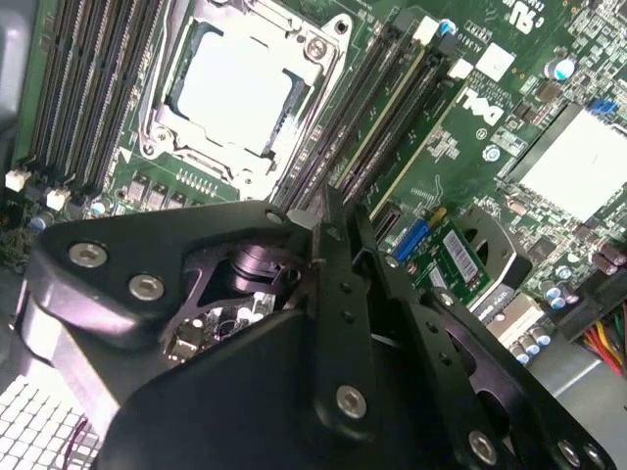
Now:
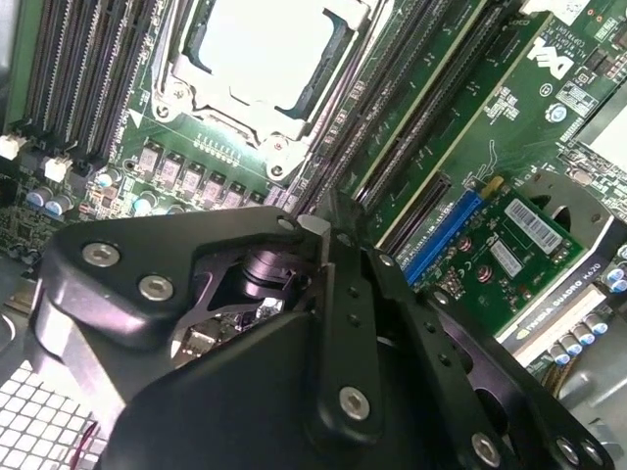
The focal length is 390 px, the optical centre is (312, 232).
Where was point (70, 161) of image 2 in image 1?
[68, 192]
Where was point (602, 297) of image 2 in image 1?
[541, 313]
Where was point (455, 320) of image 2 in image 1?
on the gripper
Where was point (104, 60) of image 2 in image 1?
[98, 107]
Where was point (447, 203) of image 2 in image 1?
[400, 229]
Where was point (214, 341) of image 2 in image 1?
[196, 348]
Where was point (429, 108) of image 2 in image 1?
[380, 148]
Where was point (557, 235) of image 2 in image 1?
[475, 266]
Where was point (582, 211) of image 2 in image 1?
[496, 246]
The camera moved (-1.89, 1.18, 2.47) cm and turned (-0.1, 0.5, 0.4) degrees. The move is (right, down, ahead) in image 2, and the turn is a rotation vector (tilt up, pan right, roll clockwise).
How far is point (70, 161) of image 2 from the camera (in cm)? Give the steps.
In image 1: (68, 192)
Lens distortion: small
Without the rotation = (68, 192) rotated by (0.1, -0.5, -0.4) degrees = (63, 193)
Parallax in y = 193 − 161 = 32 px
Pixels from centre = 193 − 232 = -39 px
Depth = (focal length × move down − pixels from centre × move ahead) ÷ parallax = (390 × 1.18 − (-39) × 2.47) ÷ 32 = (460.2 − (-96.33)) ÷ 32 = 556.53 ÷ 32 = 17.4 cm
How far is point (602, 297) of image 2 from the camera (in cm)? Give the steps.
In image 1: (541, 313)
Lens distortion: small
Without the rotation = (541, 313) rotated by (0.1, -0.5, -0.4) degrees = (537, 310)
Parallax in x = 537 − 602 = -65 px
Pixels from centre = 537 − 312 = 225 px
Depth = (focal length × move right − pixels from centre × move ahead) ÷ parallax = (390 × (-1.89) − 225 × 2.47) ÷ (-65) = (-737.1 − 555.75) ÷ (-65) = -1292.85 ÷ (-65) = 19.9 cm
